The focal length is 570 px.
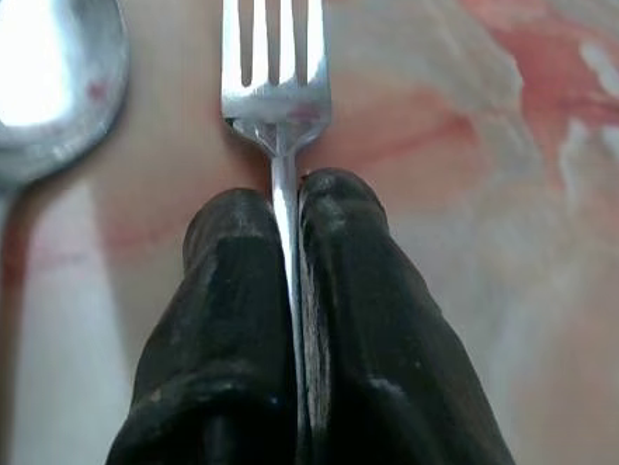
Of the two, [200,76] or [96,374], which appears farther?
[200,76]

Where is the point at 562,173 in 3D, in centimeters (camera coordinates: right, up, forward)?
(6.6, 1.5, 15.5)

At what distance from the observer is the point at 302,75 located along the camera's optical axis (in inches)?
5.23

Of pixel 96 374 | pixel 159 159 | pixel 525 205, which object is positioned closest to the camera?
pixel 96 374

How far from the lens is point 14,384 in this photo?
8.3 cm

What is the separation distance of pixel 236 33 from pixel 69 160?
0.177 feet

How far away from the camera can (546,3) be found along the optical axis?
0.680ft

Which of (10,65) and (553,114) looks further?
(553,114)

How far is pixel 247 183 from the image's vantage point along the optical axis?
118 mm

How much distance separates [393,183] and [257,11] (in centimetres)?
5.5

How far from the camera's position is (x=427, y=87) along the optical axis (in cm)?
15.9

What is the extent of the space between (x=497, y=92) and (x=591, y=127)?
30 mm

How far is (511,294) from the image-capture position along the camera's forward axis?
0.413ft

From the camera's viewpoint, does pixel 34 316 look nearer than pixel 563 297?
Yes

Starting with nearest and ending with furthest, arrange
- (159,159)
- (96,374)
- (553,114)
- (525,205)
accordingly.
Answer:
(96,374)
(159,159)
(525,205)
(553,114)

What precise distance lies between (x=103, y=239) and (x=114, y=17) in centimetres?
4.8

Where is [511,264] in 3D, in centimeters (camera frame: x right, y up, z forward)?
(4.5, -0.7, 13.1)

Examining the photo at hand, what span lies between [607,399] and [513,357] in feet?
0.07

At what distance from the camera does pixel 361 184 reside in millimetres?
105

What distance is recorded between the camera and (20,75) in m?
0.10

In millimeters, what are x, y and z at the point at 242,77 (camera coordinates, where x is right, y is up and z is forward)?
(-16, 36, 130)

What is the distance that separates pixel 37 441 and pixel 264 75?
0.292 ft

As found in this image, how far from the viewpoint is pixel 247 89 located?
127 mm
